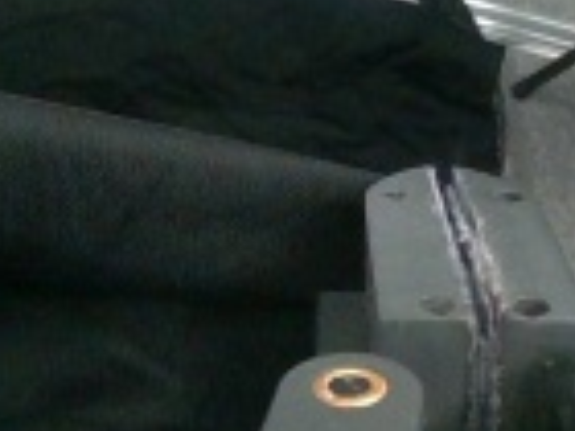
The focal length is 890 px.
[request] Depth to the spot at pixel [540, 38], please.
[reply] Roughly 134.3 centimetres.
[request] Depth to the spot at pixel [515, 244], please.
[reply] Roughly 10.5 centimetres.
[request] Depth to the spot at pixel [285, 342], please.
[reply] Roughly 17.6 centimetres.
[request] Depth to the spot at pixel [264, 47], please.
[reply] Roughly 22.8 centimetres.
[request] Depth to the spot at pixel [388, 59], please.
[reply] Roughly 23.7 centimetres.
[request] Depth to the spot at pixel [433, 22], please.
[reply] Roughly 24.2 centimetres.
